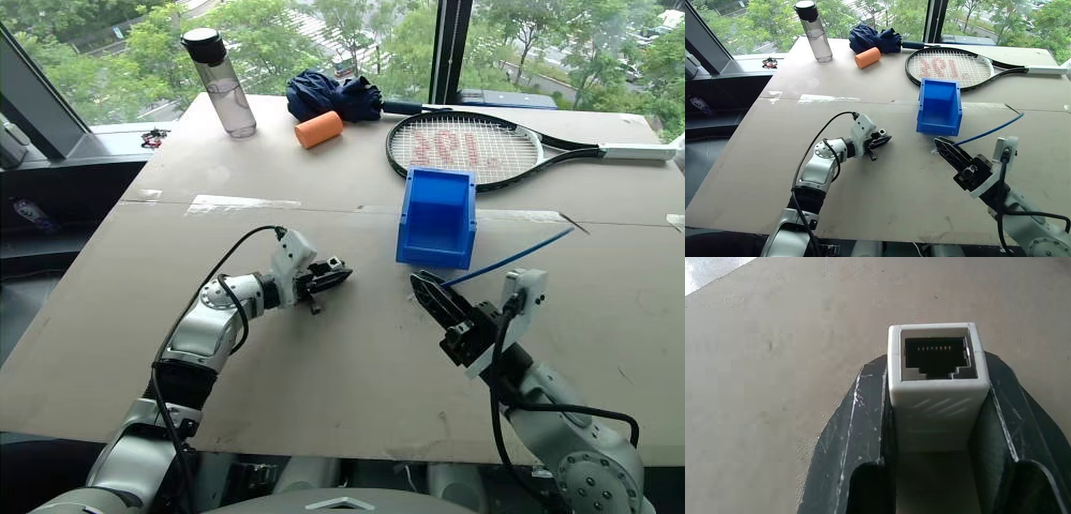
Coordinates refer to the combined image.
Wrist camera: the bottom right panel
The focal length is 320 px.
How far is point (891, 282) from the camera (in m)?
0.14
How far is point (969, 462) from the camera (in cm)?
8.6
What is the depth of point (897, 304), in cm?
12.8
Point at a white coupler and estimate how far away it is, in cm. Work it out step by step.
Position in the image: (937, 383)
Opposite edges: (888, 389), (989, 385)
Apparent size = √((989 − 888)² + (389 − 385)²) = 101 px
Physical size ≈ 2.1 cm
Depth = focal length × physical size ÷ apparent size = 320 × 2.1 ÷ 101 = 6.7 cm
